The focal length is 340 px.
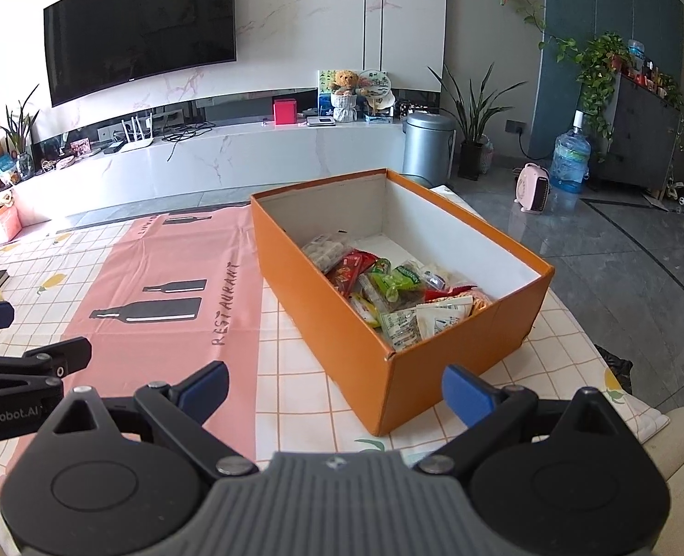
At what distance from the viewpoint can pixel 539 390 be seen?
309mm

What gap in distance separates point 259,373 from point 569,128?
270.6 centimetres

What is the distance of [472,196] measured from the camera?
1706 millimetres

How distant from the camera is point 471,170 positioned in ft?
6.25

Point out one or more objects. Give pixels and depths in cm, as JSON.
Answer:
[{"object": "open orange cardboard box", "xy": [439, 342], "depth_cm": 23.4}]

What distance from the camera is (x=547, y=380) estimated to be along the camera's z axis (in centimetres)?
31.9

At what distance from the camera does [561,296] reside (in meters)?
1.06

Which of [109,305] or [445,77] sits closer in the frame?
[109,305]

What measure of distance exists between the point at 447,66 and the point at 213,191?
154.9 centimetres

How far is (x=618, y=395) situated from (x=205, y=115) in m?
2.13

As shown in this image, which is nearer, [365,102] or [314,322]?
[314,322]

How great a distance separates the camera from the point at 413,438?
275 mm

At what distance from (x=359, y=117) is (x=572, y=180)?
147.2 cm

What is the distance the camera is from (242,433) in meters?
0.27

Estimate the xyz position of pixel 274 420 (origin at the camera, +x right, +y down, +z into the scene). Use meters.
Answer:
(-0.060, 0.128, 0.286)

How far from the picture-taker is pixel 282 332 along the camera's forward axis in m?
0.38

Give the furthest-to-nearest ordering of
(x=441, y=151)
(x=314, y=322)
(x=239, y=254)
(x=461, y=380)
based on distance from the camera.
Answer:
(x=441, y=151) → (x=239, y=254) → (x=314, y=322) → (x=461, y=380)

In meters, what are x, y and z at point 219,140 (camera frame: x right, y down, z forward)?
(-0.623, -0.703, 1.583)
